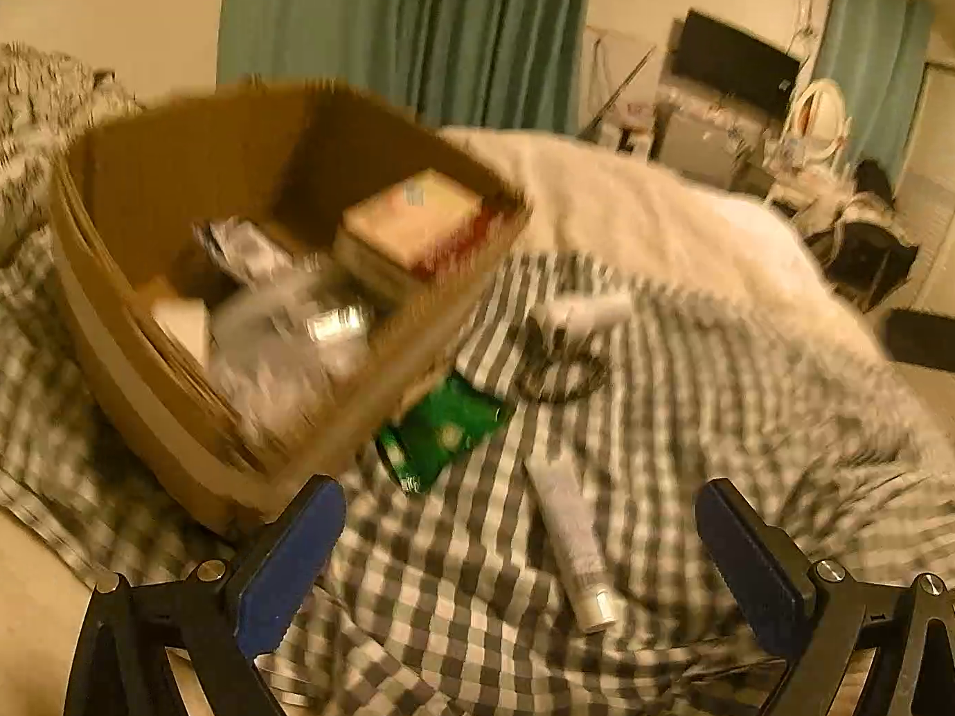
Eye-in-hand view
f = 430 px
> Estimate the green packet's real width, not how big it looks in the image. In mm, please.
43
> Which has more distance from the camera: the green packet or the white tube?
green packet
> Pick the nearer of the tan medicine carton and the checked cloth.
checked cloth
